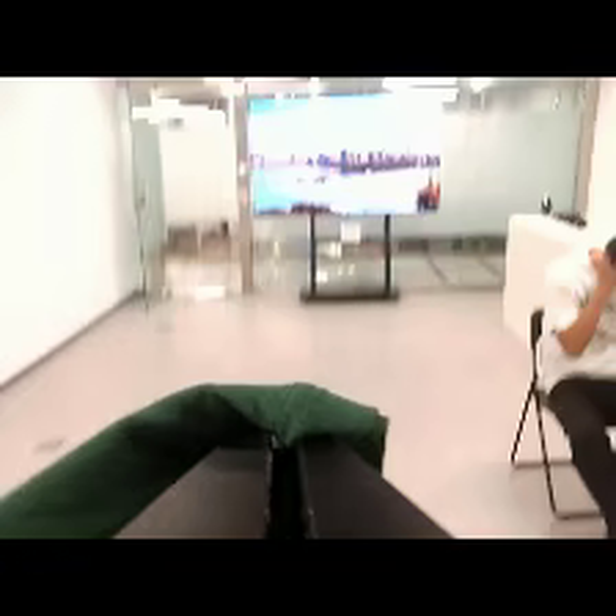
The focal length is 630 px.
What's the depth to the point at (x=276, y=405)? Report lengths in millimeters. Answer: From the viewpoint of this photo, the point at (x=276, y=405) is 135 millimeters away.
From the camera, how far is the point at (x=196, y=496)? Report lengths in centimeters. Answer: From the viewpoint of this photo, the point at (x=196, y=496) is 11.1 centimeters away.
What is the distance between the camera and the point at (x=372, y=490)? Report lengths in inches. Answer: Looking through the camera, the point at (x=372, y=490) is about 4.5 inches away.
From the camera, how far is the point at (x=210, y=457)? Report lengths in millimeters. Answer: Relative to the camera, the point at (x=210, y=457) sits at a depth of 130 millimeters.
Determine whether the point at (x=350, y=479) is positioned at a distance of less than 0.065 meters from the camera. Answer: no
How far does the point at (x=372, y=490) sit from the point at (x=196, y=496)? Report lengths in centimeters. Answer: Taking depth into account, the point at (x=196, y=496) and the point at (x=372, y=490) are 3.2 centimeters apart.
